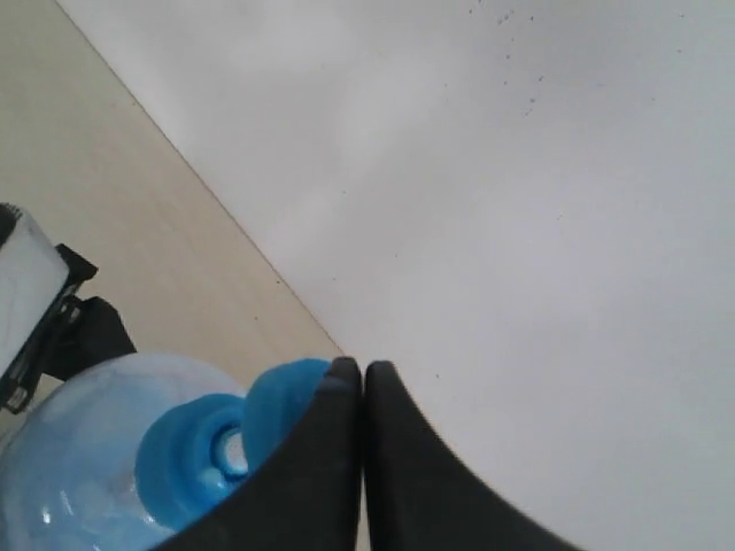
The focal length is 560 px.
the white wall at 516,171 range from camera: 37.3 cm
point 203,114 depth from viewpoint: 49.7 cm
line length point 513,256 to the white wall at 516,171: 6.2 cm
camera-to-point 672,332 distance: 36.2 cm
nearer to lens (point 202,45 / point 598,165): Point 598,165
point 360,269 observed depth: 47.9 cm
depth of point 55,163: 43.5 cm
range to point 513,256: 39.9 cm
